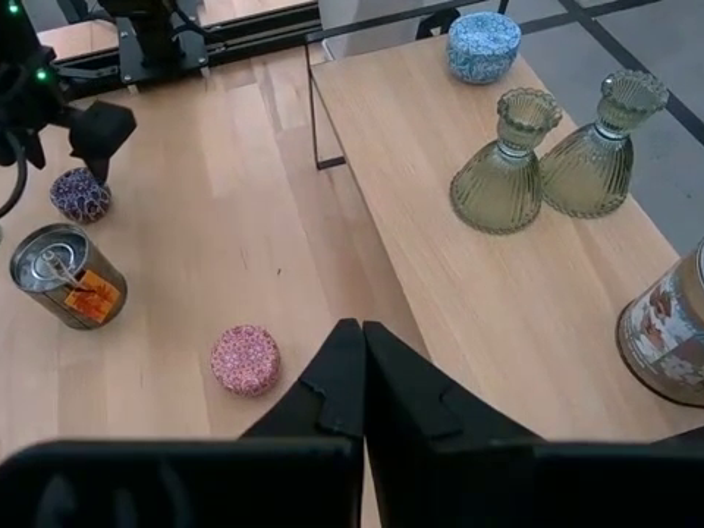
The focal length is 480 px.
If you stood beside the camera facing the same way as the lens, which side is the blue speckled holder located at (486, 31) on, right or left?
right

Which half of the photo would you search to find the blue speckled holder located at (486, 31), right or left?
right

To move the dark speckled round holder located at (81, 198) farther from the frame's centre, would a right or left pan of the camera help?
right

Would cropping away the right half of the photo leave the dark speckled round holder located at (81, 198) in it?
yes

